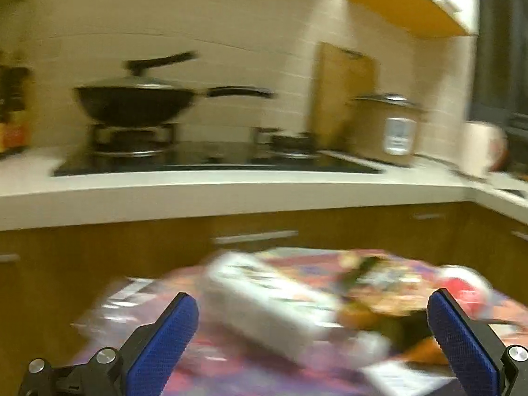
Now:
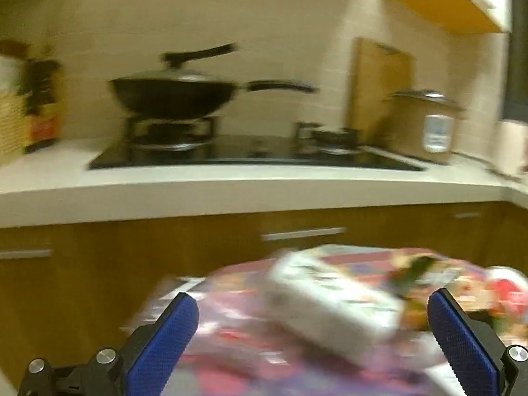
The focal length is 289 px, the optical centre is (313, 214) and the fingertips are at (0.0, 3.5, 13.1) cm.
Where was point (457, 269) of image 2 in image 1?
[403, 268]
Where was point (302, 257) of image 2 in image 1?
[243, 257]
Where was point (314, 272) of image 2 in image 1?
[251, 271]
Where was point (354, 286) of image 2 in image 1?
[291, 285]
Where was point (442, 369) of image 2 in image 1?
[382, 368]
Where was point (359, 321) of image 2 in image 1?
[292, 320]
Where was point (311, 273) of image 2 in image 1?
[248, 273]
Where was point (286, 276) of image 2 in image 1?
[222, 275]
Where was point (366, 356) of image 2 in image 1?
[303, 355]
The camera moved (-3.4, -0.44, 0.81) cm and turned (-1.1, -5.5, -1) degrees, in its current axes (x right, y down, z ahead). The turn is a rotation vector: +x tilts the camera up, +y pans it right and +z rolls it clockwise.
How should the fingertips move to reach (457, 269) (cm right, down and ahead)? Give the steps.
In image 1: (403, 268)
Lens distortion: too large to triangulate
Estimated depth ~ 29.3 cm
Right of the camera ~ 16.2 cm
Down from the camera ~ 6.3 cm
From the fingertips = (right, down, depth) - fingertips = (16.2, 6.3, 29.3) - (0.0, 3.5, 13.1) = (16.2, 2.8, 16.2) cm
Would the fingertips close on that exact spot? no
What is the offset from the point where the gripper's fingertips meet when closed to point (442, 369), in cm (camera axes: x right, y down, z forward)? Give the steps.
In image 1: (382, 368)
Lens distortion: too large to triangulate
Estimated depth ~ 20.1 cm
Right of the camera ~ 10.9 cm
Down from the camera ~ 13.1 cm
From the fingertips = (right, down, depth) - fingertips = (10.9, 13.1, 20.1) - (0.0, 3.5, 13.1) = (10.9, 9.6, 7.0) cm
Would the fingertips close on that exact spot? no
